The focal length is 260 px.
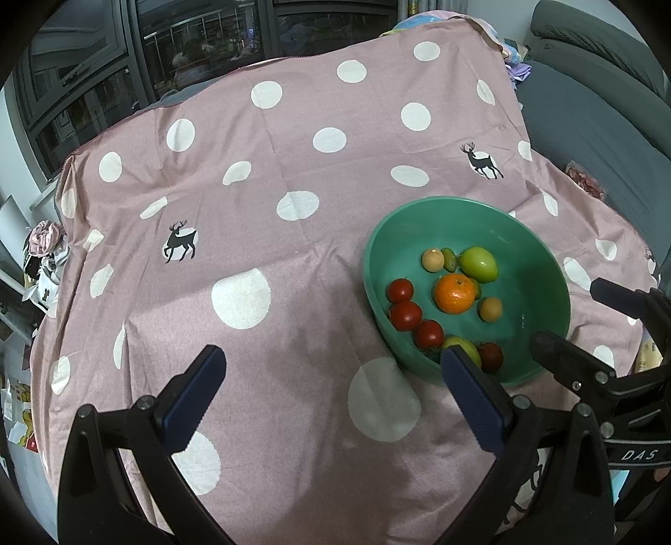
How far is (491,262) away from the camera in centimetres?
25.7

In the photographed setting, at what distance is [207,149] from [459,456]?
624 millimetres

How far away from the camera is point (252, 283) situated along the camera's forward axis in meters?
0.271

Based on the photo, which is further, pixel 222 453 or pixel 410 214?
pixel 410 214

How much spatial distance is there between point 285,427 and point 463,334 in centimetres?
19.7

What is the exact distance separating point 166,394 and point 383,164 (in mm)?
471

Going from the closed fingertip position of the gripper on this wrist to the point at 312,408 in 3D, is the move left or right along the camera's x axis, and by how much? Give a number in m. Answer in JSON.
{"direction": "left", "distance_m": 0.022}

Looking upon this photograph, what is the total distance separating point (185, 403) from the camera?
6.5 centimetres

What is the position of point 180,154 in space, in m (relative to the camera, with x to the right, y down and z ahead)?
(-0.329, -0.254, 0.428)

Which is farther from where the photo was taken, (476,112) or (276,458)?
(476,112)

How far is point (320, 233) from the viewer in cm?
34.4

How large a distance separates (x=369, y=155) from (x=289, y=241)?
0.837ft

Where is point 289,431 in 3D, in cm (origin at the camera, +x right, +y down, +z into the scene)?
(-4.2, 14.1, 19.7)

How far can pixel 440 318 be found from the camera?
0.828ft

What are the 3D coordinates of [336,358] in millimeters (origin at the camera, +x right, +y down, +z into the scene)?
(-1, 77, 227)

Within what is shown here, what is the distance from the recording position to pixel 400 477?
15.4 cm

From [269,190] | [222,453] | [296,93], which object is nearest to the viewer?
[222,453]

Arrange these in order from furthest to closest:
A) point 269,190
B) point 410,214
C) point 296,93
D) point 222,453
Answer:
point 296,93 > point 269,190 > point 410,214 > point 222,453

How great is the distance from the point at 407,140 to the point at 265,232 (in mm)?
358

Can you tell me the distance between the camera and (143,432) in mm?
45

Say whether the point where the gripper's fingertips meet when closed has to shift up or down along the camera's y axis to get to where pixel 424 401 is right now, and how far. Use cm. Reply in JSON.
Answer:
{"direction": "down", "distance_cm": 6.9}

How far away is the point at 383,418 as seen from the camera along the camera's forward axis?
184 mm

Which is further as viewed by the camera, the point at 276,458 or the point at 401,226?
the point at 401,226

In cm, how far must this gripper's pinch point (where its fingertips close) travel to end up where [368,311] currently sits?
10.6

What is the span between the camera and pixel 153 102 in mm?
685

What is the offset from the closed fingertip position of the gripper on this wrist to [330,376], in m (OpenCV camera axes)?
(-0.005, 0.058, 0.091)

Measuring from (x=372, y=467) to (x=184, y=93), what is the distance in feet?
2.445
